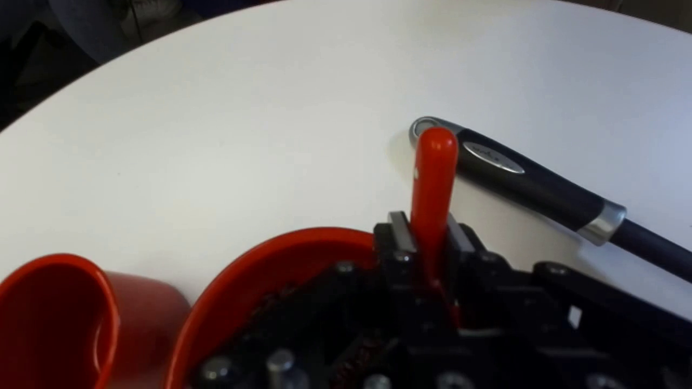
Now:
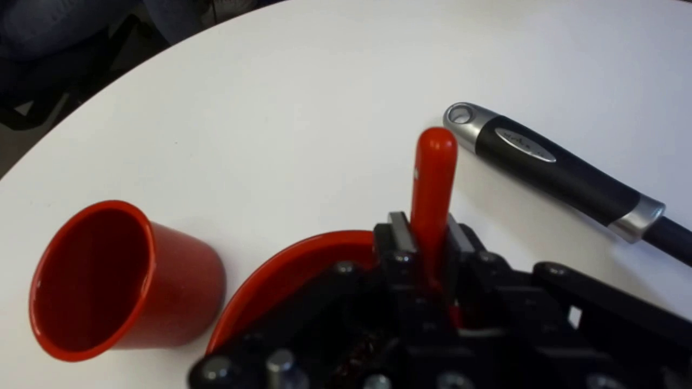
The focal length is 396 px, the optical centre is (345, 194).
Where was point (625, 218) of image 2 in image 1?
[593, 223]
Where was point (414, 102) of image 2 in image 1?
[377, 118]
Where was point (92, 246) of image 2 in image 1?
[34, 306]
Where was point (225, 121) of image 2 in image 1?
[174, 147]
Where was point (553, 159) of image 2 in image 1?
[522, 170]
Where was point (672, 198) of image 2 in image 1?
[627, 198]
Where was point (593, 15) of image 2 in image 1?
[538, 27]
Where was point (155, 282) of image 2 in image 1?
[121, 343]
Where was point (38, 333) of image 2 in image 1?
out of view
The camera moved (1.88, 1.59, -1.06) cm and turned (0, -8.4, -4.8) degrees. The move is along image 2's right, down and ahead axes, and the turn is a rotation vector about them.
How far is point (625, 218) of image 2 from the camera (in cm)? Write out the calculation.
Match in image 1: (593, 223)
Lens distortion: small
Corrected for the turn = (593, 223) rotated by (0, 8.4, 4.8) degrees = (679, 252)
Disparity in x = 679 − 625 = 54 px
Pixels from centre = 679 − 345 = 334 px
Depth = (focal length × move right − pixels from centre × move ahead) ÷ disparity = (396 × 1.88 − 334 × (-1.06)) ÷ 54 = (744.48 − (-354.04)) ÷ 54 = 1098.52 ÷ 54 = 20.3 cm
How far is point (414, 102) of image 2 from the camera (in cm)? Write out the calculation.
Match in image 1: (377, 118)
Lens distortion: small
Corrected for the turn = (377, 118) rotated by (0, 8.4, 4.8) degrees = (443, 122)
Disparity in x = 443 − 414 = 29 px
Pixels from centre = 443 − 345 = 98 px
Depth = (focal length × move right − pixels from centre × move ahead) ÷ disparity = (396 × 1.88 − 98 × (-1.06)) ÷ 29 = (744.48 − (-103.88)) ÷ 29 = 848.36 ÷ 29 = 29.3 cm
